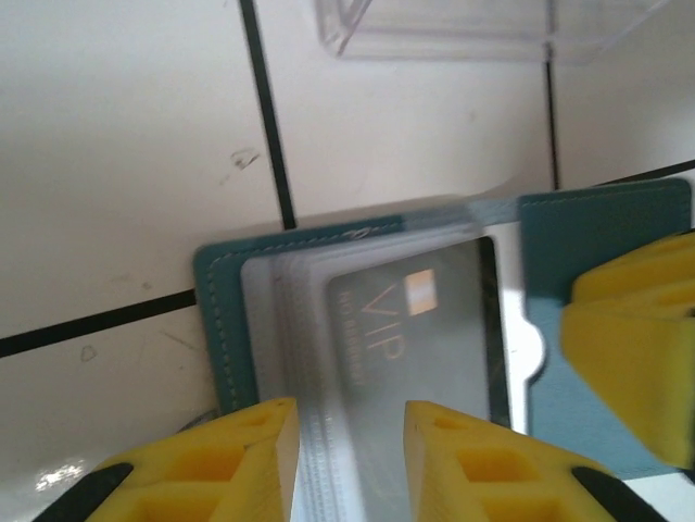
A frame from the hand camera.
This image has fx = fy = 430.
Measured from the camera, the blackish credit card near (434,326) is 5 inches away.
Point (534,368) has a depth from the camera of 5 inches.
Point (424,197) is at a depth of 5 inches.
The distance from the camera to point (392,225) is 5 inches.
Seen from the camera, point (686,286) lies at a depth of 4 inches.
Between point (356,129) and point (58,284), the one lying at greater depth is point (356,129).
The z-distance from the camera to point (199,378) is 4 inches.
